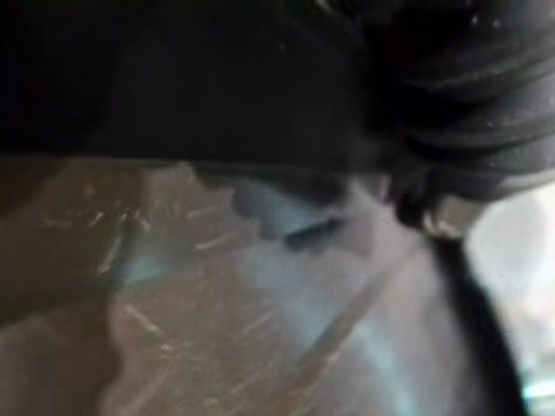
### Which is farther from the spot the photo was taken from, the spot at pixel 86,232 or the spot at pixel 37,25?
the spot at pixel 86,232

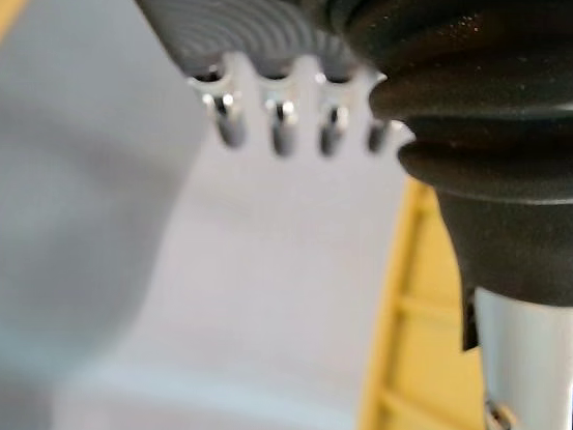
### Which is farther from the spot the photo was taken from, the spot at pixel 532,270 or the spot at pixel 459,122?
the spot at pixel 532,270

